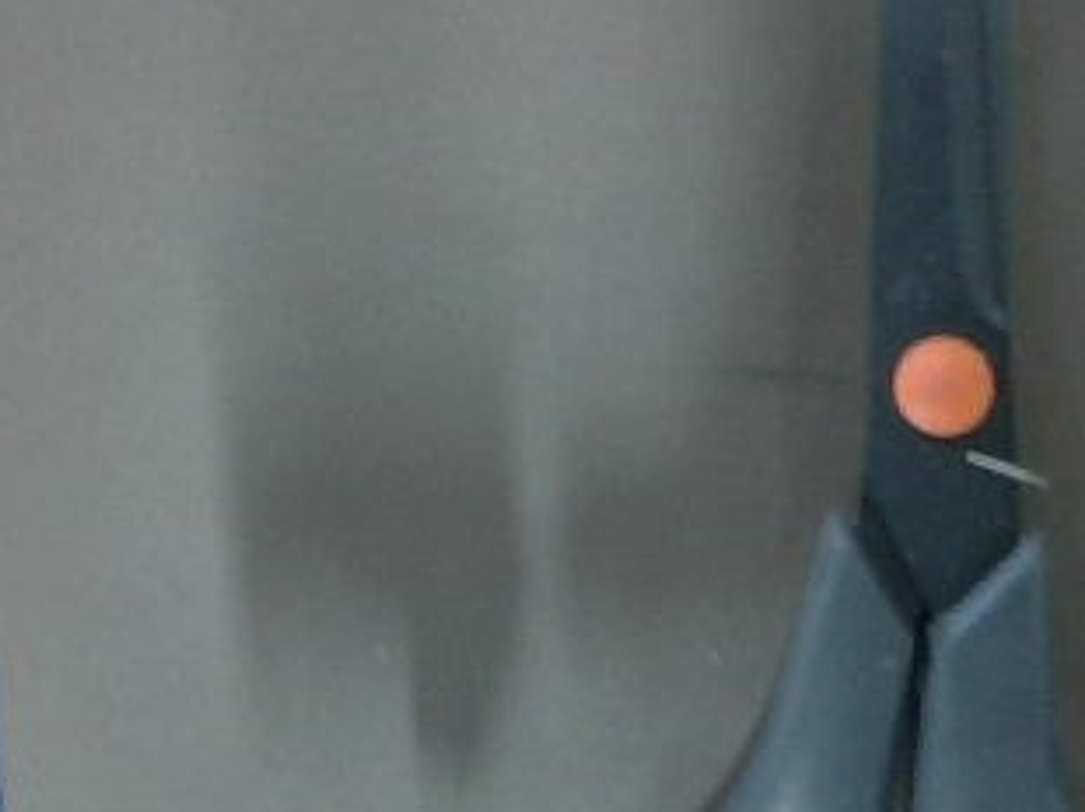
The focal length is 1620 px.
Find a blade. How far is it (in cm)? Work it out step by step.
Position in the image: (946, 512)
Endpoints: (883, 87), (1002, 87)
Size in the image = 1002 - 883 = 119 px
Actual size: about 1.2 cm
Distance = focal length * actual size / size in the image = 1620 * 1.2 / 119 = 16.3 cm
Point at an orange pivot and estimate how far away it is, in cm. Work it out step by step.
Position in the image: (946, 379)
Endpoints: (907, 349), (981, 423)
Size in the image = sqrt((981 - 907)^2 + (423 - 349)^2) = 105 px
Actual size: about 1.1 cm
Distance = focal length * actual size / size in the image = 1620 * 1.1 / 105 = 17.0 cm
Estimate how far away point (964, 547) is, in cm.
17.0
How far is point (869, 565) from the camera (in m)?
0.171
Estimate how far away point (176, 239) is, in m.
0.178
